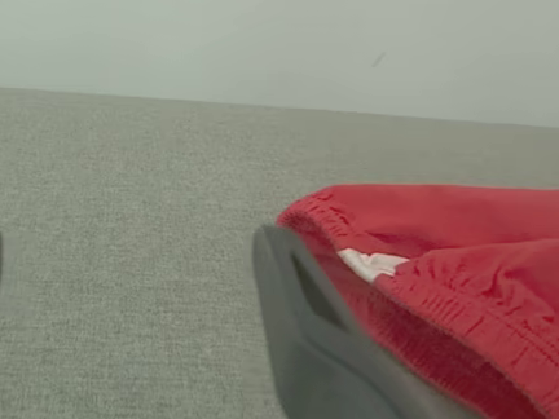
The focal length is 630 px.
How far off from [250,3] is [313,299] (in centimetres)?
58.7

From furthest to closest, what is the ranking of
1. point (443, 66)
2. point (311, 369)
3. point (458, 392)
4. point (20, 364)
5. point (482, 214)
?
1. point (443, 66)
2. point (482, 214)
3. point (458, 392)
4. point (20, 364)
5. point (311, 369)

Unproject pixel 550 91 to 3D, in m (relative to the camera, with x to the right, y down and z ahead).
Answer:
(0.280, -0.125, 0.758)

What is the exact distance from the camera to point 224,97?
26.72 inches

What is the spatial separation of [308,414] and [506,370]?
0.533ft

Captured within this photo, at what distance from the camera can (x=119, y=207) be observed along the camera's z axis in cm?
31.2

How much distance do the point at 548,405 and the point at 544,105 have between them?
0.605m

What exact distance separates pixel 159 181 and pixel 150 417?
0.158 meters

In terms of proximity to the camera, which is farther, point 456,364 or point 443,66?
point 443,66

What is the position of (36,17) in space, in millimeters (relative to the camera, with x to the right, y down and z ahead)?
(-237, -193, 593)

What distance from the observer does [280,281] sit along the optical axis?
9.5cm

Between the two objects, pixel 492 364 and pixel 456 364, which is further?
pixel 456 364

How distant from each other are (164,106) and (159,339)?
0.251 metres

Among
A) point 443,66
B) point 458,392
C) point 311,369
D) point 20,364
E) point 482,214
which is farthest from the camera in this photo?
point 443,66

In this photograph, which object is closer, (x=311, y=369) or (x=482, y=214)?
(x=311, y=369)

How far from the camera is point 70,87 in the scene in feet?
2.079

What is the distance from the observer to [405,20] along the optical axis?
684 millimetres

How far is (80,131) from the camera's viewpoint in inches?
15.27

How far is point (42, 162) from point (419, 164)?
0.235m

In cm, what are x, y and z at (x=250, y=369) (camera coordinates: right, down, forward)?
(-1.1, 6.0, 23.9)

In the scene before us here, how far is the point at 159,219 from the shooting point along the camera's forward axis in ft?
1.011

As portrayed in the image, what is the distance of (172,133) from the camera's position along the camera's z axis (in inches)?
16.04

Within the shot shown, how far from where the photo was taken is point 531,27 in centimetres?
71.7
